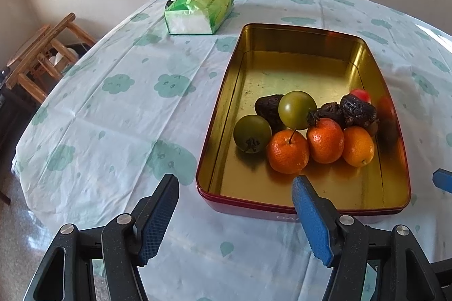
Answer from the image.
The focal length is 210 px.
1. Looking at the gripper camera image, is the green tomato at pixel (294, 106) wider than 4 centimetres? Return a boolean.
False
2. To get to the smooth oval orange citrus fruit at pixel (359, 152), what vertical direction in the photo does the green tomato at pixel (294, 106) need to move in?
Down.
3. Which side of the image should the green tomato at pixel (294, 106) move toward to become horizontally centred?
Left.
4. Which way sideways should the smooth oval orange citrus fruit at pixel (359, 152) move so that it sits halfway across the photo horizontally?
Left.
